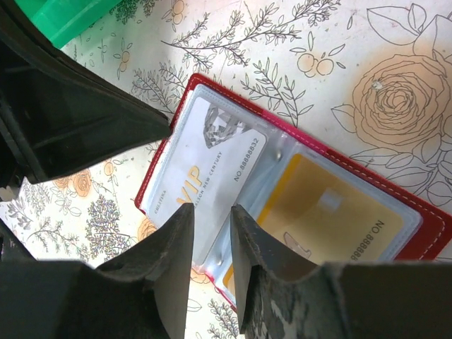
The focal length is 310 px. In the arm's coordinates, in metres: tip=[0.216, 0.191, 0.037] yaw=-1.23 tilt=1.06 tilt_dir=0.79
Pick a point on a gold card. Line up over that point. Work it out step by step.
Gold card: pixel (332, 222)
Where the gripper would land: (247, 206)
Offset right in the image ≈ 0.050 m
Offset up in the image ≈ -0.005 m
Image right, in the arm's axes = (cos(yaw), sin(yaw)) = (cos(-1.23), sin(-1.23)) = (0.334, -0.942)
Image up, in the arm's axes = (-sin(yaw), cos(yaw)) = (0.942, 0.334)
Move = offset right · image right + offset up · image up = 0.050 · (0.334, -0.942) + (-0.005) · (0.942, 0.334) = (0.012, -0.049) m
Goal = tip + move = (0.216, 0.191) + (0.012, -0.049) = (0.228, 0.142) m
Length of the move = √(0.012² + (-0.049)²) = 0.050 m
Lined up already (within 0.02 m)? 0.050 ≥ 0.02, so no
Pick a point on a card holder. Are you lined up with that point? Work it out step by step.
Card holder: pixel (236, 158)
Where the gripper would land: (247, 206)
Offset right in the image ≈ 0.004 m
Offset up in the image ≈ 0.025 m
Image right, in the arm's axes = (cos(yaw), sin(yaw)) = (cos(-1.23), sin(-1.23)) = (0.334, -0.942)
Image up, in the arm's axes = (-sin(yaw), cos(yaw)) = (0.942, 0.334)
Move = offset right · image right + offset up · image up = 0.004 · (0.334, -0.942) + 0.025 · (0.942, 0.334) = (0.025, 0.005) m
Goal = tip + move = (0.216, 0.191) + (0.025, 0.005) = (0.241, 0.196) m
Length of the move = √(0.025² + 0.005²) = 0.025 m
Lined up (within 0.02 m)? 0.025 ≥ 0.02, so no
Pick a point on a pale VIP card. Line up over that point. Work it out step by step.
Pale VIP card: pixel (219, 144)
Where the gripper would land: (247, 206)
Offset right in the image ≈ -0.006 m
Offset up in the image ≈ 0.034 m
Image right, in the arm's axes = (cos(yaw), sin(yaw)) = (cos(-1.23), sin(-1.23)) = (0.334, -0.942)
Image up, in the arm's axes = (-sin(yaw), cos(yaw)) = (0.942, 0.334)
Move = offset right · image right + offset up · image up = -0.006 · (0.334, -0.942) + 0.034 · (0.942, 0.334) = (0.030, 0.017) m
Goal = tip + move = (0.216, 0.191) + (0.030, 0.017) = (0.246, 0.208) m
Length of the move = √(0.030² + 0.017²) = 0.034 m
Lined up already (within 0.02 m)? 0.034 ≥ 0.02, so no
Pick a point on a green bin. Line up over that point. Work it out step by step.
Green bin: pixel (61, 18)
Where the gripper would land: (247, 206)
Offset right in the image ≈ -0.135 m
Offset up in the image ≈ 0.137 m
Image right, in the arm's axes = (cos(yaw), sin(yaw)) = (cos(-1.23), sin(-1.23)) = (0.334, -0.942)
Image up, in the arm's axes = (-sin(yaw), cos(yaw)) = (0.942, 0.334)
Move = offset right · image right + offset up · image up = -0.135 · (0.334, -0.942) + 0.137 · (0.942, 0.334) = (0.084, 0.173) m
Goal = tip + move = (0.216, 0.191) + (0.084, 0.173) = (0.300, 0.364) m
Length of the move = √(0.084² + 0.173²) = 0.192 m
Lined up already (within 0.02 m)? 0.192 ≥ 0.02, so no
